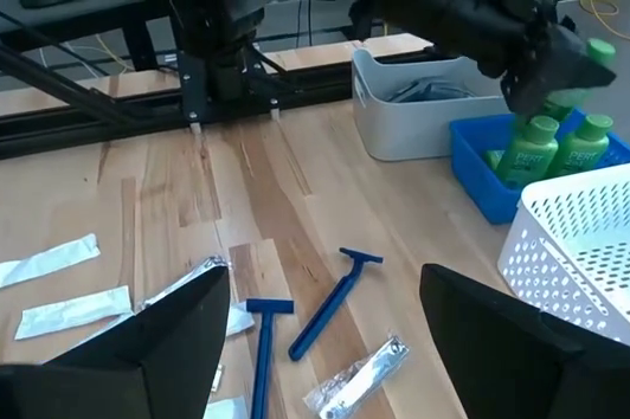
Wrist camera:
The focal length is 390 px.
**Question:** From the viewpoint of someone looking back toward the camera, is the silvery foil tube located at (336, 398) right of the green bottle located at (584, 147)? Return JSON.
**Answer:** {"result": "yes"}

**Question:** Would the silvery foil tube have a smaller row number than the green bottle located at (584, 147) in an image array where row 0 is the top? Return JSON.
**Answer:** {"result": "no"}

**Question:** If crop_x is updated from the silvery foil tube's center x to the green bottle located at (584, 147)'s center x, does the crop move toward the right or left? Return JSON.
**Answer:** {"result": "right"}

